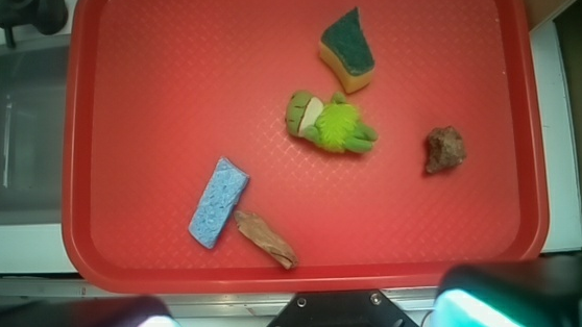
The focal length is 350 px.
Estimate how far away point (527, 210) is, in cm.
29.3
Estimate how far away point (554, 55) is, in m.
0.311
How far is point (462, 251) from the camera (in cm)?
29.5
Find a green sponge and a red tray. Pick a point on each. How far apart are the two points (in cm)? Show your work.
Green sponge: at (349, 50), depth: about 28.3 cm
Red tray: at (90, 128), depth: about 29.8 cm
Offset in the image plane: about 23.8 cm
Depth offset = 29.8 - 28.3 = 1.5 cm
Total distance = sqrt(offset in the image plane^2 + depth offset^2) = sqrt(23.8^2 + 1.5^2) = 23.8 cm
